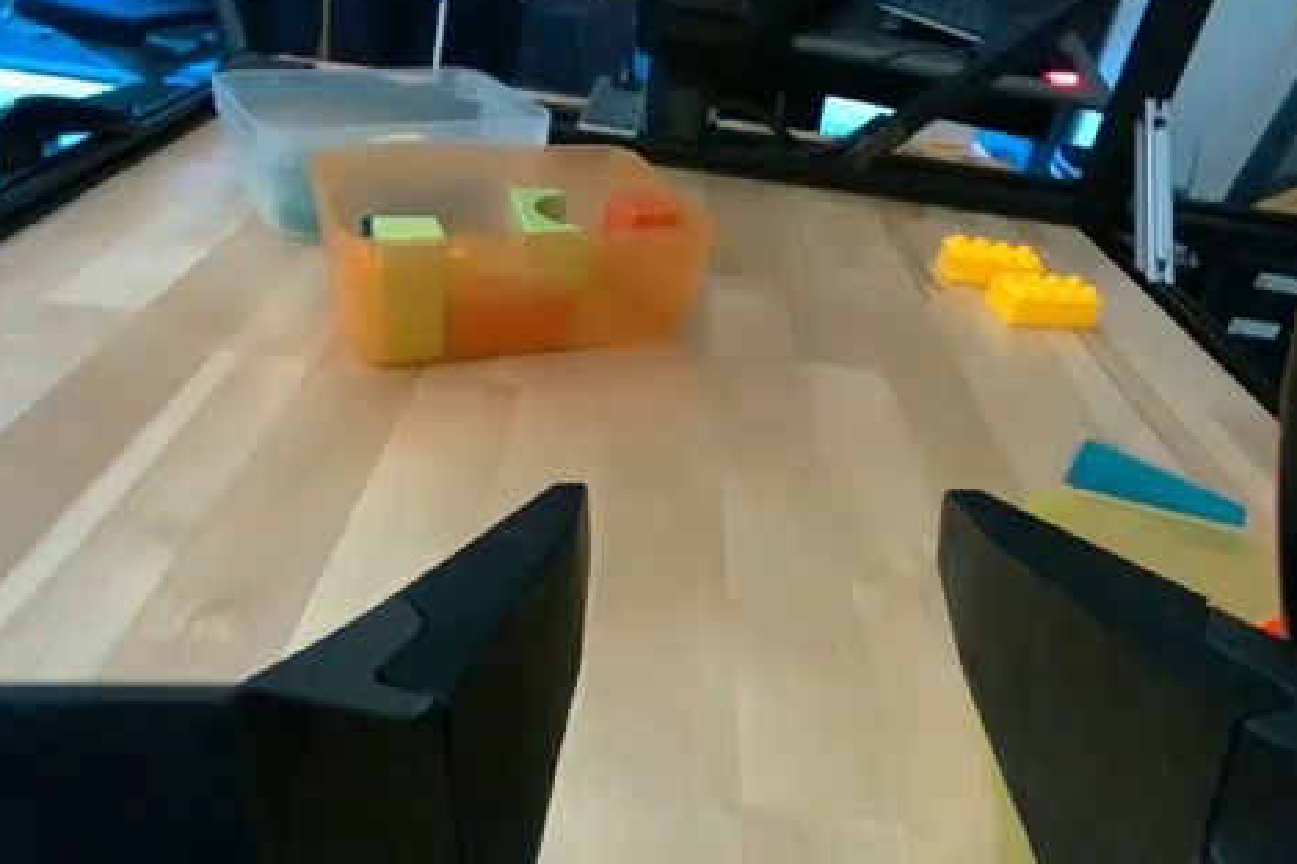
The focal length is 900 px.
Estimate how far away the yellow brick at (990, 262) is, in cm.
59.1
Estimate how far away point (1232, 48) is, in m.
2.818
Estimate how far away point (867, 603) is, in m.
0.330
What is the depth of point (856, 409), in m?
0.448
